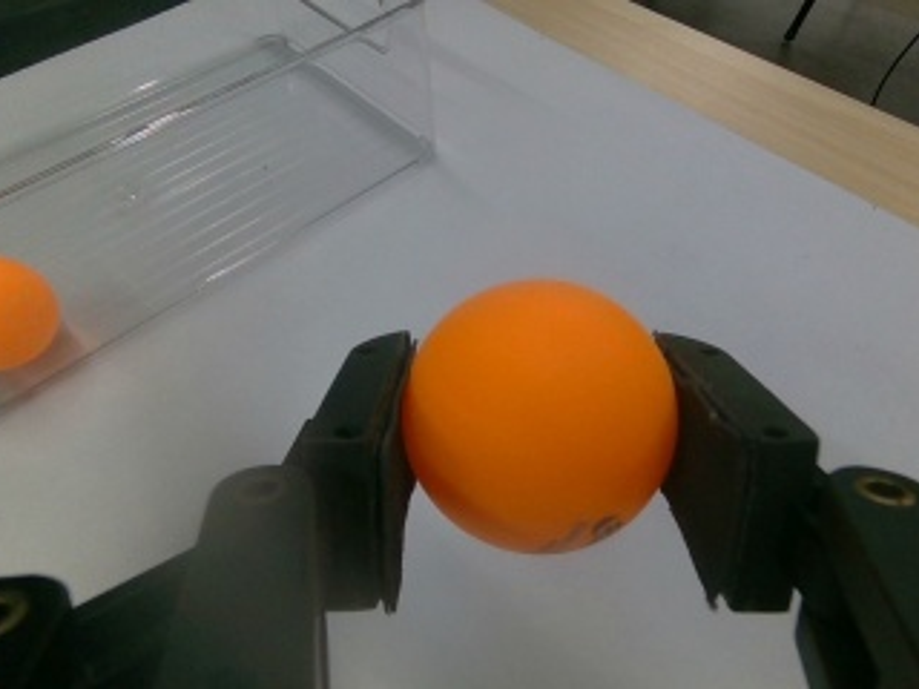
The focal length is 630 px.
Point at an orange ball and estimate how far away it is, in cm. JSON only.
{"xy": [538, 406], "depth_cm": 7.5}
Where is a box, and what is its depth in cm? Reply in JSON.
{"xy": [153, 193], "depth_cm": 29.0}
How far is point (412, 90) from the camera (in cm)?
26.7
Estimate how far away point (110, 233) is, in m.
0.276
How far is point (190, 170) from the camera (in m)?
0.299
